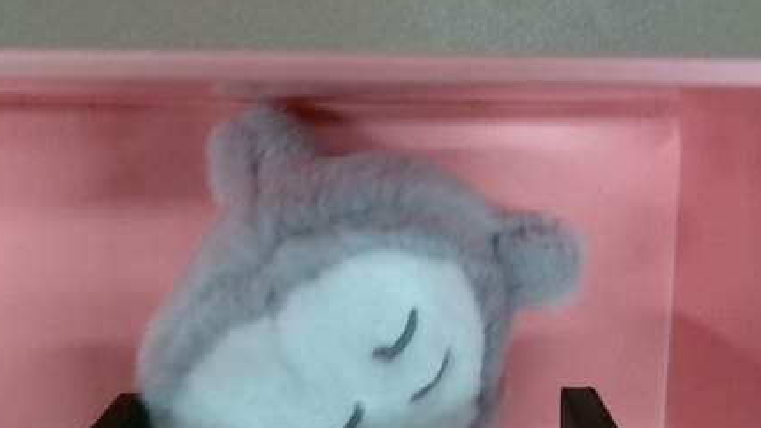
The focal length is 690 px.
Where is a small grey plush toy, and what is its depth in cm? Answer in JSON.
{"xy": [322, 352], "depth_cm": 12.9}
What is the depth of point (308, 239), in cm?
13.7
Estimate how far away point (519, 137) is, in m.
0.197
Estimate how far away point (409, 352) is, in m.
0.132
